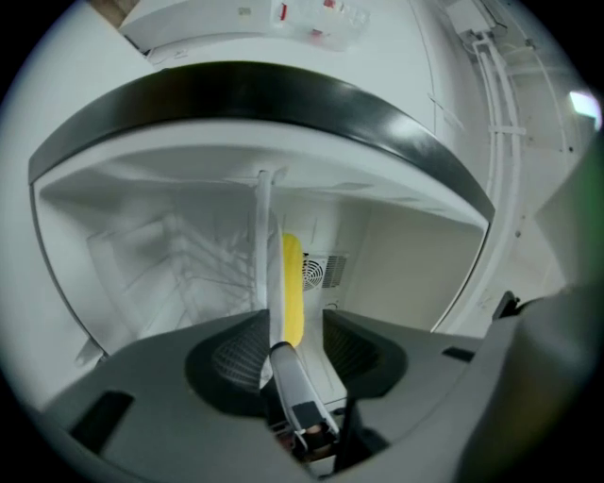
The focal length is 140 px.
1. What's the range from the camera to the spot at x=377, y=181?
It's roughly 5.3 centimetres from the lens.
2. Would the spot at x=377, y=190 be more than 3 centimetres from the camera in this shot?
Yes
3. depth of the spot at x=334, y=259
29.9 centimetres, roughly.
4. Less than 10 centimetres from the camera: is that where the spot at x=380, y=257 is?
No
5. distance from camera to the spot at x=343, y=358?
Maybe 7.1 centimetres.
